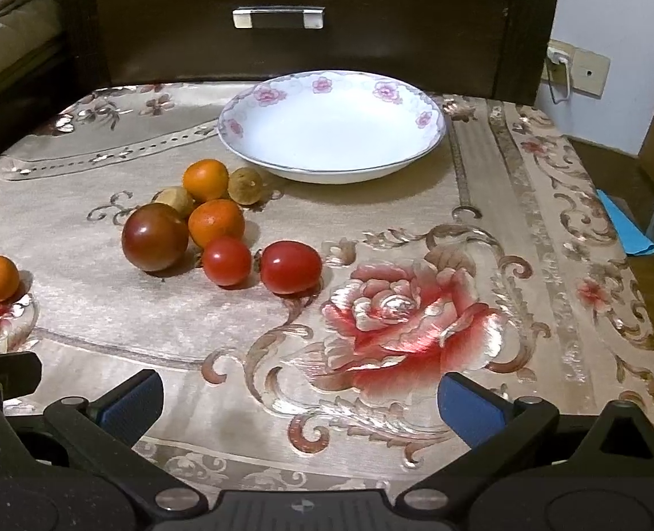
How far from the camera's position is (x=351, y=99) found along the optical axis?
1.236 feet

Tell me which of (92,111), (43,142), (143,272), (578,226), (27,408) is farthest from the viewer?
(92,111)

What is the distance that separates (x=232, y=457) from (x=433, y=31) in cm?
39.2

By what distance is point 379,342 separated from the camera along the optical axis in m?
0.213

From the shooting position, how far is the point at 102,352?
205 millimetres

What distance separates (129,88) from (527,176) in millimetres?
433

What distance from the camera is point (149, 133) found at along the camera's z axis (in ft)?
1.207

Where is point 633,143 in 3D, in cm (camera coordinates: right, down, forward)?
(68.9, -27.3, 73.8)

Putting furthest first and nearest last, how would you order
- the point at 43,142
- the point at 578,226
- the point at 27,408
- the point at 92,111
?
the point at 92,111 > the point at 43,142 > the point at 578,226 > the point at 27,408

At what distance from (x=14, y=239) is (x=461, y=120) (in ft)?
1.339

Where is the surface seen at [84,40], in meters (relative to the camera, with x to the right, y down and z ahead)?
(-0.289, -0.276, 0.398)

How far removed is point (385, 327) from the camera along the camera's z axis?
220mm

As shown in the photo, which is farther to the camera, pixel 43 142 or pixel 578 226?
pixel 43 142

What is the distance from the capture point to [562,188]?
1.003ft

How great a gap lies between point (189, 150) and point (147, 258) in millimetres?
151

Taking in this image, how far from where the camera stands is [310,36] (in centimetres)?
38.3

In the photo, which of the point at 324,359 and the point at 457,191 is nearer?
the point at 324,359

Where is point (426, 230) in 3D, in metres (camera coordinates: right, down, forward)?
(0.065, -0.023, 0.272)

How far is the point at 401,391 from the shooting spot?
7.61 inches

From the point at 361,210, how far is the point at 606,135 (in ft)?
2.559

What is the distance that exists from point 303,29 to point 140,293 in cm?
30.4

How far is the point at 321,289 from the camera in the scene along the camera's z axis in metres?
0.238

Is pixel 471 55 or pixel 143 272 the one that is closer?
pixel 143 272
